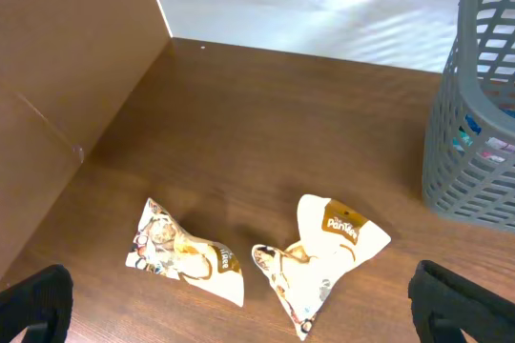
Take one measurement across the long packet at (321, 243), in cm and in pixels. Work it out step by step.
True size ≈ 17.6 cm
Edges: (277, 295), (351, 209)
Size in pixels = √((351 − 277)² + (295 − 209)²) = 113 px
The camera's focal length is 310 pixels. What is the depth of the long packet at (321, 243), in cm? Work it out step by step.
Depth = focal length × true size ÷ size in pixels = 310 × 17.6 ÷ 113 = 48.3 cm
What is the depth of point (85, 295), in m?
0.519
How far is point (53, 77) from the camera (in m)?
0.564
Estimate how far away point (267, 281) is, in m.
0.495
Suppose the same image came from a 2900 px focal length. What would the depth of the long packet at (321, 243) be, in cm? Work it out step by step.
Depth = focal length × true size ÷ size in pixels = 2900 × 17.6 ÷ 113 = 451.7 cm
